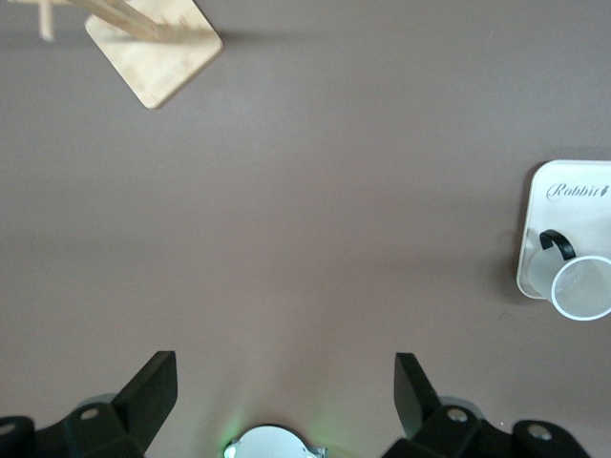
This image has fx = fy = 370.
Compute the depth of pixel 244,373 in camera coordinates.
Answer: 687 millimetres.
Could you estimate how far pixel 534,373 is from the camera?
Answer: 637 millimetres.
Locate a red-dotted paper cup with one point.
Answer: I don't see any red-dotted paper cup in this image.
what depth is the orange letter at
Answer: This photo doesn't show any orange letter.
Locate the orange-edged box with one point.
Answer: I don't see any orange-edged box in this image.
